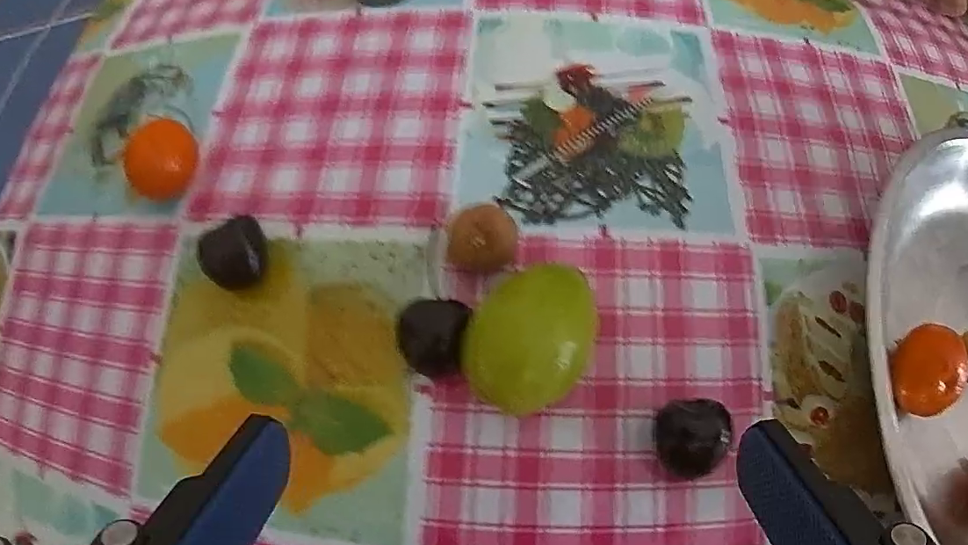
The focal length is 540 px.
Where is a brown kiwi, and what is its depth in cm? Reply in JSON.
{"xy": [480, 238], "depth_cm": 18.9}
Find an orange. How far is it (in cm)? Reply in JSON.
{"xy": [160, 157], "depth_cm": 20.1}
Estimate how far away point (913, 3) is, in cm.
29.0
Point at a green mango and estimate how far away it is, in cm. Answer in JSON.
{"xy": [531, 339], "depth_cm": 16.4}
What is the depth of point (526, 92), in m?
0.242
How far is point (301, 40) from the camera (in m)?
0.258
